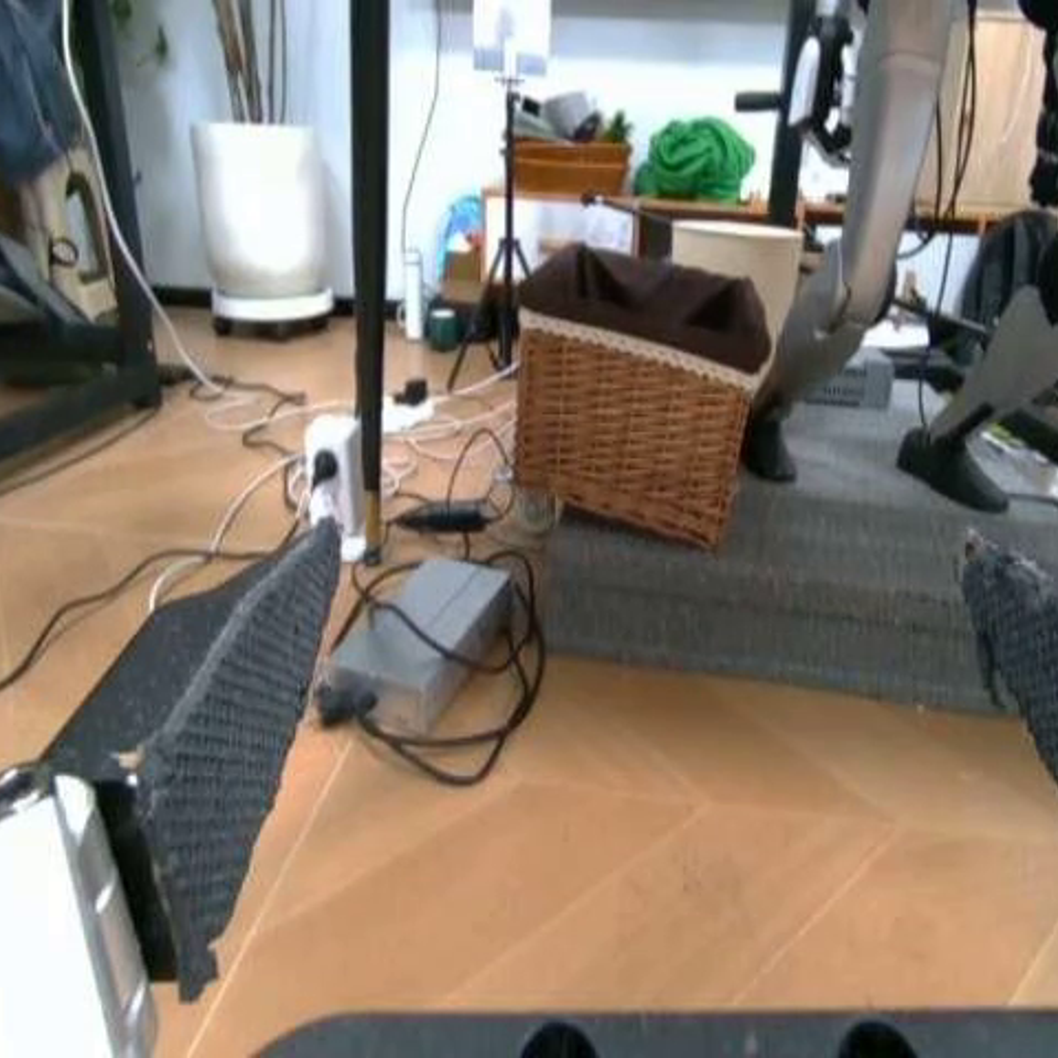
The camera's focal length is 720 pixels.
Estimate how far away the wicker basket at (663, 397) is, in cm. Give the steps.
Real size ~ 29.2 cm
Edge pixels: (520, 360), (746, 419)
Size in pixels = sqrt((746 - 520)**2 + (419 - 360)**2) = 234 px
Distance = focal length * real size / size in pixels = 720 * 29.2 / 234 = 89.8 cm
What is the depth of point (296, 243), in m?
2.270
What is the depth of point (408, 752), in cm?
78.8
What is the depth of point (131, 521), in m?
1.205
